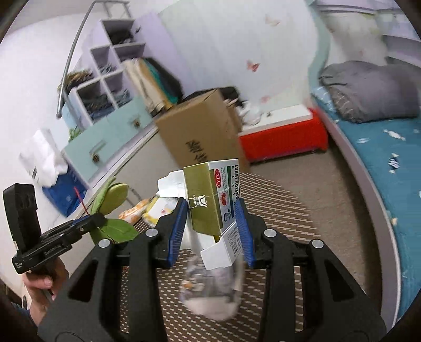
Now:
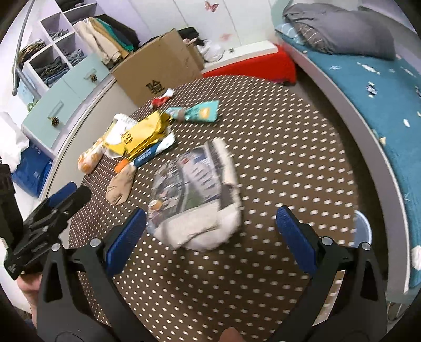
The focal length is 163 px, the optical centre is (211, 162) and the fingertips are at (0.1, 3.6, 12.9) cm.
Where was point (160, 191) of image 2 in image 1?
[191, 276]
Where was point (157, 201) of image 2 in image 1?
[188, 282]
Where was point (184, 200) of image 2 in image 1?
[207, 290]
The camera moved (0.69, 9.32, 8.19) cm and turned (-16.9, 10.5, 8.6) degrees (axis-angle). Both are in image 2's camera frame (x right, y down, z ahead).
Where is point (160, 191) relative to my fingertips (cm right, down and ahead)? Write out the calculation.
In image 1: (191, 276)
Lens distortion: too large to triangulate
Depth ≈ 18.0 cm
Right of the camera ≈ -5.9 cm
Down from the camera ≈ 3.5 cm
Offset = (right, down, depth) - fingertips = (-5.9, 3.5, 18.0) - (0.1, 3.6, 12.9) = (-6.0, -0.1, 5.1) cm
Would the fingertips close on that exact spot? no
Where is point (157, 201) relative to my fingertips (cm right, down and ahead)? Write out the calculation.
In image 1: (188, 282)
Lens distortion: too large to triangulate
Depth ≈ 17.0 cm
Right of the camera ≈ -6.0 cm
Down from the camera ≈ 4.4 cm
Offset = (right, down, depth) - fingertips = (-6.0, 4.4, 17.0) - (0.1, 3.6, 12.9) = (-6.1, 0.8, 4.1) cm
Would the fingertips close on that exact spot? no
